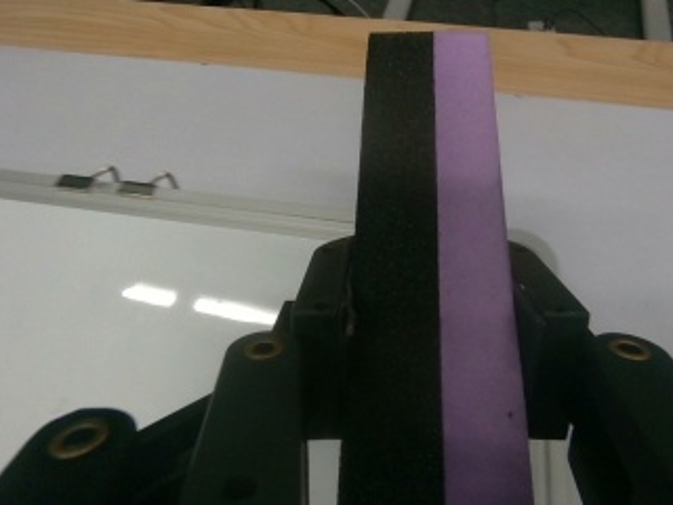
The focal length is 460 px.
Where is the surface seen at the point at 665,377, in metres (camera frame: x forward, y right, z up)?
(0.061, 0.047, -0.018)

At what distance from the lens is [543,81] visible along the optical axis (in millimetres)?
296

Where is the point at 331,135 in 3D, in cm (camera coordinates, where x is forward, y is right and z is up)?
(26.0, -0.2, 6.6)

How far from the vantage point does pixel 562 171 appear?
232mm

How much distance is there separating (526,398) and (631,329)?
14.3 cm

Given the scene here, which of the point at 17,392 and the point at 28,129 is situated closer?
the point at 17,392

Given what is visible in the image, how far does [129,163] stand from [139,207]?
4.7 centimetres

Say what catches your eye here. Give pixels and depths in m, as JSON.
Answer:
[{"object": "eraser", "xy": [434, 274], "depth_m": 0.087}]

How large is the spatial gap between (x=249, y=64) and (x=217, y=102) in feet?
0.22

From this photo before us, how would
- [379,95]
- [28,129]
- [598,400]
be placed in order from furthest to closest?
[28,129], [379,95], [598,400]

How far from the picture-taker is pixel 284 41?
34.6 centimetres

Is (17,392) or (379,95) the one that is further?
(17,392)

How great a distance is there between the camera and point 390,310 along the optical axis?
84mm

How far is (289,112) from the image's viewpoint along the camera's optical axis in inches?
10.77

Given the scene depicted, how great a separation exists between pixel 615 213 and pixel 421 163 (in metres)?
0.17

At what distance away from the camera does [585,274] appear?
0.20 m

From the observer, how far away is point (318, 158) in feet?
0.82

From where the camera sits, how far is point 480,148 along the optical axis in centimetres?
10.0
